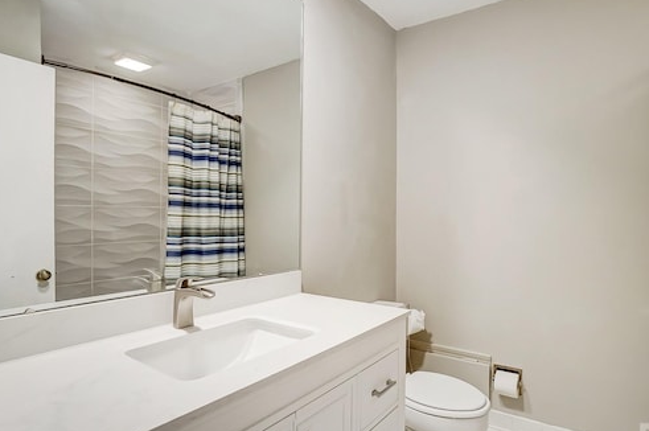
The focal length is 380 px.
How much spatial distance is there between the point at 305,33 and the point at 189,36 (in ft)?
2.03

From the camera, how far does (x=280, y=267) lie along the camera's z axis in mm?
1690

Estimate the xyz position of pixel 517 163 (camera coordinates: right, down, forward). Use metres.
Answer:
(1.09, -0.29, 2.05)

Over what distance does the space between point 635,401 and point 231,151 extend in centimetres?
223

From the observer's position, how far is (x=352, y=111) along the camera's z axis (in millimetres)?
2091

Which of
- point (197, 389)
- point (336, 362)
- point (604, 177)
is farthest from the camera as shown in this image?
point (604, 177)

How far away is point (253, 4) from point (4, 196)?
1.14 metres

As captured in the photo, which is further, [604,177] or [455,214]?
[455,214]

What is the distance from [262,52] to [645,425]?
249cm

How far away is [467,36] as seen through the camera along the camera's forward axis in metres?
2.23

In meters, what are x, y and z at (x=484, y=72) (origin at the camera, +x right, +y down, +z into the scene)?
(0.95, -0.85, 2.16)

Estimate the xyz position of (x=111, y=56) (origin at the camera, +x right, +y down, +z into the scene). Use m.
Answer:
(-0.63, -0.48, 1.19)

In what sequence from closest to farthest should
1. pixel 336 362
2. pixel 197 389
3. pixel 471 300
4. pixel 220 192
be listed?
pixel 197 389
pixel 336 362
pixel 220 192
pixel 471 300

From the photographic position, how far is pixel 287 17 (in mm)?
1723

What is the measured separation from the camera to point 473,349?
218 centimetres

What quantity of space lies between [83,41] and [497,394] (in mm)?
2473

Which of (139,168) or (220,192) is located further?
(220,192)

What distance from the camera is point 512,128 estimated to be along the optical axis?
206cm

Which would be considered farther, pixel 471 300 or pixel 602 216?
pixel 471 300

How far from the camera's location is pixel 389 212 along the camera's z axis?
2.42 meters

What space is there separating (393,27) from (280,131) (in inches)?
51.5

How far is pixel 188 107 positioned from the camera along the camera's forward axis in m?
1.38

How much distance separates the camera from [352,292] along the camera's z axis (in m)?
2.07
